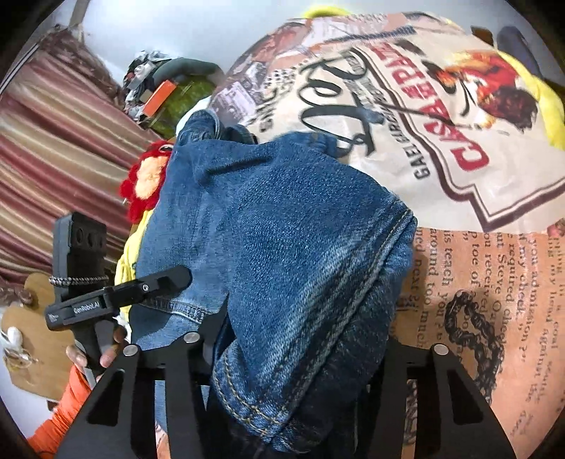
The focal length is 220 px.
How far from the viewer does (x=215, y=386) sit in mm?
61

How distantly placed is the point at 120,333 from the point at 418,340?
0.263 metres

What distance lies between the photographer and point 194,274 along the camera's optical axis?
0.146 m

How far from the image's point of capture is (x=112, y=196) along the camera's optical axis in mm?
1312

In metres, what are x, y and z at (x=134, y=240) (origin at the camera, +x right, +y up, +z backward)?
(-0.381, -0.006, -0.457)

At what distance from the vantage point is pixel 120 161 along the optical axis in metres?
1.349

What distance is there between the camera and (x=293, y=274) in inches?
2.67

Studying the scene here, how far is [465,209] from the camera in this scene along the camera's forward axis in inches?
4.59

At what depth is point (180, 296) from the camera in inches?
5.69

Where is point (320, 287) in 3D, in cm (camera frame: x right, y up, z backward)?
(1.1, -1.5, -6.3)

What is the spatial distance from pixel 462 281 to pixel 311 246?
12.2cm

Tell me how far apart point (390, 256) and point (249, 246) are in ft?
0.166

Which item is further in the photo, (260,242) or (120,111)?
(120,111)

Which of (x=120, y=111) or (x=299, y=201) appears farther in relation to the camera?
(x=120, y=111)

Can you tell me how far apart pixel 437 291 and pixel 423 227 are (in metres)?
0.047

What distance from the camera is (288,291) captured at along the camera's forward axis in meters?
0.066

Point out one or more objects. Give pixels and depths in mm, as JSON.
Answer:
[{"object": "bedspread", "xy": [441, 124], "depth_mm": 143}]
